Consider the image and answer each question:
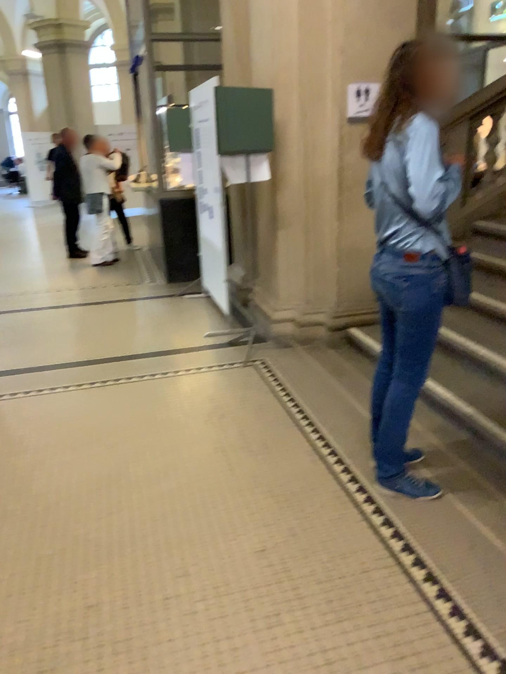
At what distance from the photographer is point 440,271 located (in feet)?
7.04

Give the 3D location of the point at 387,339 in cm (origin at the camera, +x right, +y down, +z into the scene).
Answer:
(56, 2, 233)

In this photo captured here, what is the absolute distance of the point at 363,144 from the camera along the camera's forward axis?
7.04 ft

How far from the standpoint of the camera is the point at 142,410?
3.33 m

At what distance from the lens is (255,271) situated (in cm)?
473

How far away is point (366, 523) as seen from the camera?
2260 mm

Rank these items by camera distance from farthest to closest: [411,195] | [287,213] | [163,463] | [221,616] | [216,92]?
[287,213], [216,92], [163,463], [411,195], [221,616]

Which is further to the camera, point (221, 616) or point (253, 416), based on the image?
point (253, 416)

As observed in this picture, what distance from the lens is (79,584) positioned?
2.00m

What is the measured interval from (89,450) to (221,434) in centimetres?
70

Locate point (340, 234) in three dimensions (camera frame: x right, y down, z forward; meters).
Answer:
(0.61, -0.72, 3.97)

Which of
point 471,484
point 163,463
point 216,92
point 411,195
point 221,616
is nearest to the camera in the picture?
point 221,616

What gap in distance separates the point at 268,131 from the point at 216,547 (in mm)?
2806

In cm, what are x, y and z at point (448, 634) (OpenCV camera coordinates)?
(61, 94, 174)

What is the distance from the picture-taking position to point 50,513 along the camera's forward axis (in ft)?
7.88

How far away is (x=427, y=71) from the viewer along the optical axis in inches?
80.4

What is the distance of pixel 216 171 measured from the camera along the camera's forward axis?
396 centimetres

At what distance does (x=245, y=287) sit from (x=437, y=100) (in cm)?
275

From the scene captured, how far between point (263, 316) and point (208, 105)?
5.42 ft

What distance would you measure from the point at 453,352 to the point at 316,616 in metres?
2.05

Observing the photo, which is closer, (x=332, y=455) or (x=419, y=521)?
(x=419, y=521)

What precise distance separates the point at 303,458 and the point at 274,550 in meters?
0.69

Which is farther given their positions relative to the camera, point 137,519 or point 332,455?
point 332,455
